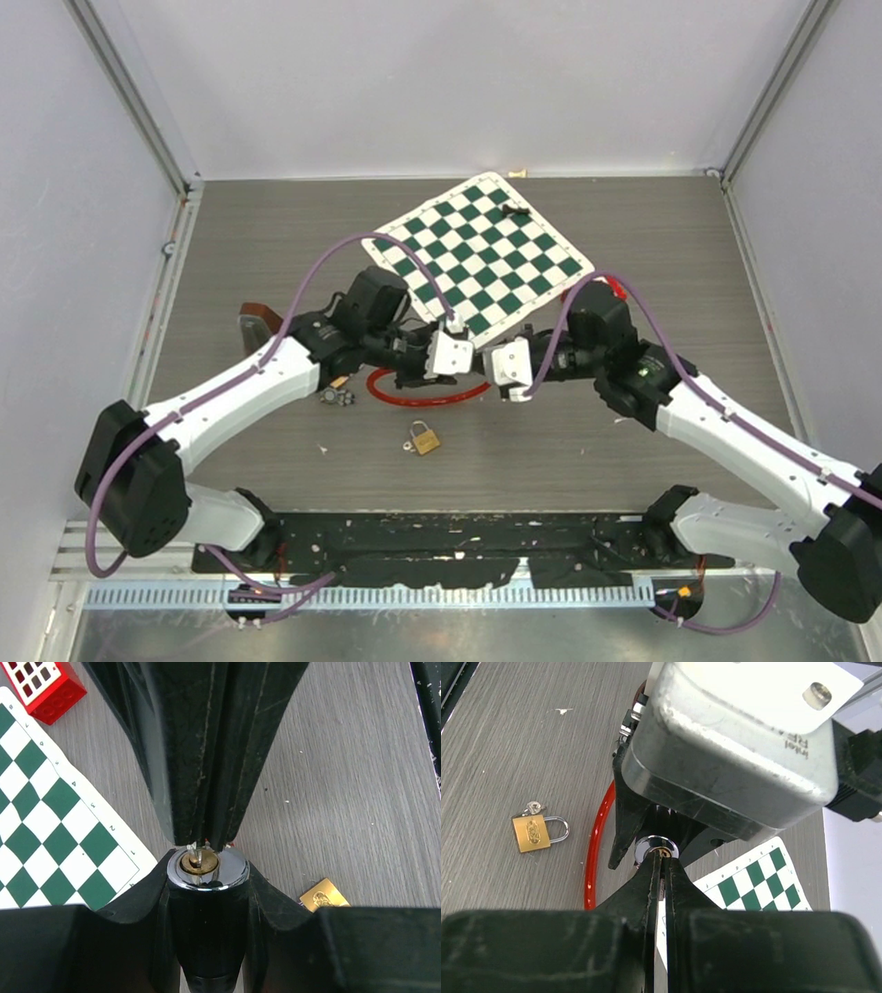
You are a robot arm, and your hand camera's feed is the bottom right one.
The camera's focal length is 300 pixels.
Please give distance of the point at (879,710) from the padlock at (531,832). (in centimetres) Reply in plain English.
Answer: Estimated: 79.5 centimeters.
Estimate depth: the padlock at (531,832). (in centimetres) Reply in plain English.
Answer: It's about 31.5 centimeters away.
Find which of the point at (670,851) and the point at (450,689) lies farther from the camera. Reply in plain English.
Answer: My answer is the point at (450,689).
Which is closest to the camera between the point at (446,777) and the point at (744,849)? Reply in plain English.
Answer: It looks like the point at (446,777) is nearer.
